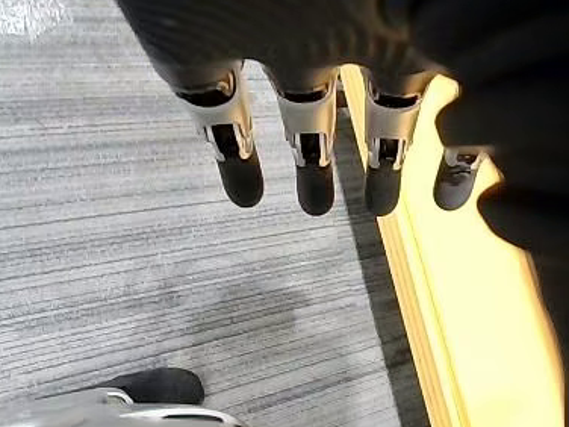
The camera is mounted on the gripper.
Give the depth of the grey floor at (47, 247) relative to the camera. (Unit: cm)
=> around 59.2 centimetres
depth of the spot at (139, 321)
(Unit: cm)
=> around 58.5 centimetres
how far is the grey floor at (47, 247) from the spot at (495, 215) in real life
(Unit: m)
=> around 0.612 metres
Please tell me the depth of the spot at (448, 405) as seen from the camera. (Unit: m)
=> around 0.436 metres
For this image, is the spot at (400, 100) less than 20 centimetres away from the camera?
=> yes
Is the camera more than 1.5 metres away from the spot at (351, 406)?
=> no
